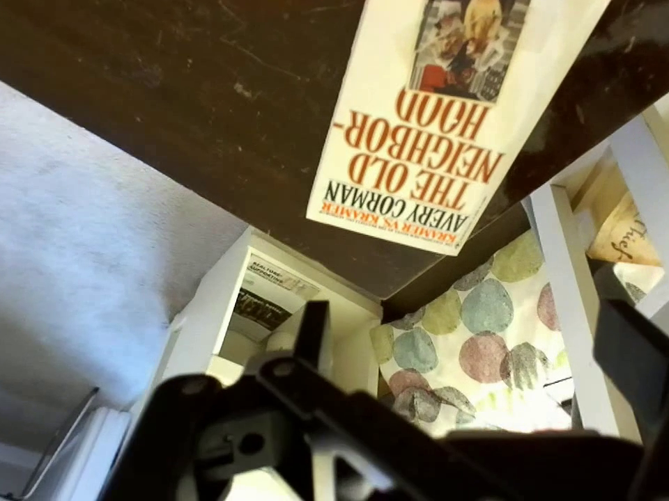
distance from camera to the point at (340, 328)? Reply in plain English. -> Somewhere near 5.0 ft.
Which is nearest the camera out of the point at (37, 278) and the point at (12, 161)? Reply in plain English. -> Closer: the point at (12, 161)
Please report the distance between the lens and the point at (577, 142). Reply in plain English. -> Roughly 1.0 ft.
Looking at this photo, what's the depth of the point at (469, 347)? Reply in plain English. -> I'd say 3.2 ft.
The point at (169, 375) — depth? Reply in plain English. -> Around 5.0 ft.
the depth at the point at (474, 126)? Reply in plain English. -> It's about 0.9 ft away.
